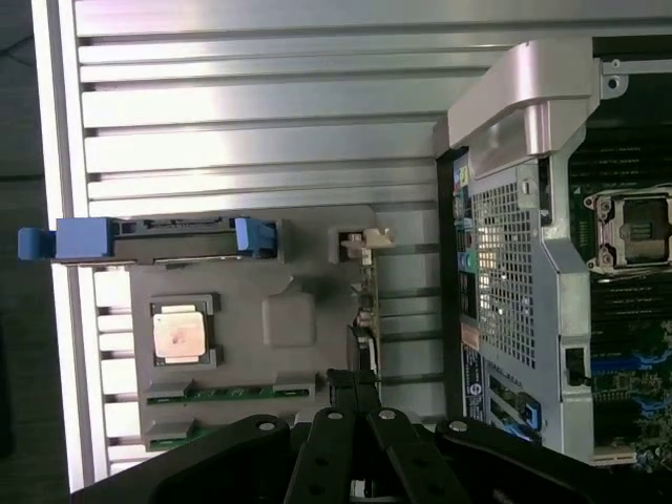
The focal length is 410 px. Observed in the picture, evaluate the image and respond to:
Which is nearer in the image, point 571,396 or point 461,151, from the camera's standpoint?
point 571,396

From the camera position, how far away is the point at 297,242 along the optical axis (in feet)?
1.20

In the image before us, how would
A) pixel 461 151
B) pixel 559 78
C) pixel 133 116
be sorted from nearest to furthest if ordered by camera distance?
pixel 559 78
pixel 461 151
pixel 133 116

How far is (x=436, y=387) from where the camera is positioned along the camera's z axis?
383 mm

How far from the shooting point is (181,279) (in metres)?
0.36

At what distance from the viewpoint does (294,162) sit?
1.219 feet

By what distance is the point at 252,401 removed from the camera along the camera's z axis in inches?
14.40

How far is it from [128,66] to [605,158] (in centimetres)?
42.9

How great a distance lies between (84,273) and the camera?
36.8 cm

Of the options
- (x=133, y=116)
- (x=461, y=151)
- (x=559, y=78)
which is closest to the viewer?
(x=559, y=78)

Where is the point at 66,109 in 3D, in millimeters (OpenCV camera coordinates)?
(-242, -133, 368)

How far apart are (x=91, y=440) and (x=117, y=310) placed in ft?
0.41

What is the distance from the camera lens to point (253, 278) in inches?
14.39

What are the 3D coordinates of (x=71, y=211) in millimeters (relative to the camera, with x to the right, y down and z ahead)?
(-238, -41, 371)

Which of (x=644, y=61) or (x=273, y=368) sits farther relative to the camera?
(x=273, y=368)

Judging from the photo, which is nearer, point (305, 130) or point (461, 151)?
point (461, 151)

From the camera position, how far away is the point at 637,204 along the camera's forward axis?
361mm

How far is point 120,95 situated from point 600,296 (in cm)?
46.2

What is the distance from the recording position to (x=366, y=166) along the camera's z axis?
374 mm

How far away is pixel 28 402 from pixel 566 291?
1.50 m

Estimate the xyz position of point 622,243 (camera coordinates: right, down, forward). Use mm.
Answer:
(250, -12, 356)

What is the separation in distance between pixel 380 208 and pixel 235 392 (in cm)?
20.5

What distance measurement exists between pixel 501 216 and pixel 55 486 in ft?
5.01
